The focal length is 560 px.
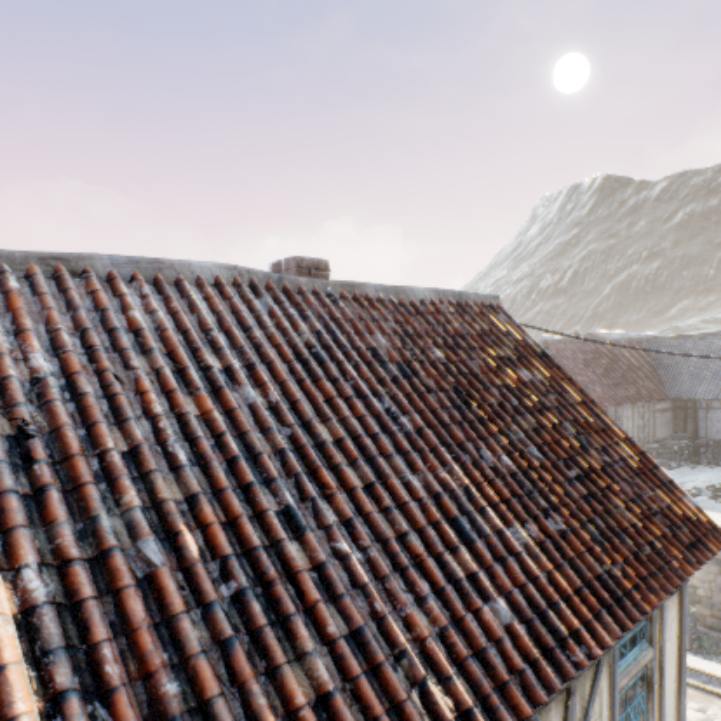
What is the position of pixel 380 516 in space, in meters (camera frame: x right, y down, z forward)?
(0.14, 1.12, 3.86)

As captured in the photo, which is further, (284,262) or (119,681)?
(284,262)

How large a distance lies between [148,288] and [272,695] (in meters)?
3.33

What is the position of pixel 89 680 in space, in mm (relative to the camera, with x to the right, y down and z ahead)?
(-1187, 1403, 2290)

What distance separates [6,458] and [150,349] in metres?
1.34

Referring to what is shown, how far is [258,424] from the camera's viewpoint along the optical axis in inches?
158

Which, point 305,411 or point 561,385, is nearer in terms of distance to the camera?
point 305,411

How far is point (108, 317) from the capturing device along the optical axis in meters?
4.11

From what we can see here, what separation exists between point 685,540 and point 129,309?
5673 millimetres

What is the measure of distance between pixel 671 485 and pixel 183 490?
574cm

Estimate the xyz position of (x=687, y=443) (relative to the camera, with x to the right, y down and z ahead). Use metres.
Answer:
(14.91, 3.89, 25.10)

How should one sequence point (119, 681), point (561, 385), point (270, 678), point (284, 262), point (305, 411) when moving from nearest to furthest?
1. point (119, 681)
2. point (270, 678)
3. point (305, 411)
4. point (284, 262)
5. point (561, 385)

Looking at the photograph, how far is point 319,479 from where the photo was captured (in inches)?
151

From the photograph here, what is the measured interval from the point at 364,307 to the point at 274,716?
4.37 m

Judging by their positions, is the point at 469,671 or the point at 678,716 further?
the point at 678,716

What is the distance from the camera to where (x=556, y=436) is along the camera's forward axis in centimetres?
596

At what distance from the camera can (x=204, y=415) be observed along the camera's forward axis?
383 centimetres

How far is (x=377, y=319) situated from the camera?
6084mm

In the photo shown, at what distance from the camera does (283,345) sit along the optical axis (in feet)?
15.8

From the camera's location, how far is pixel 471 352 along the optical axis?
656 cm

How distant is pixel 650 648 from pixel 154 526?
439 cm

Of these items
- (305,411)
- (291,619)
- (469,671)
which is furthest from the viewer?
(305,411)

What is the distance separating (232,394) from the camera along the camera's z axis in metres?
4.16
